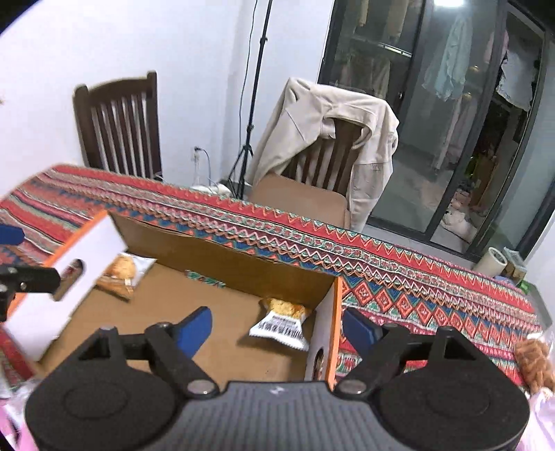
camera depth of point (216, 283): 32.6cm
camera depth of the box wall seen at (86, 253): 26.7cm
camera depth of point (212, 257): 30.1cm
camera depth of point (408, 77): 123.1cm
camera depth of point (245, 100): 151.2cm
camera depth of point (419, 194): 187.0cm
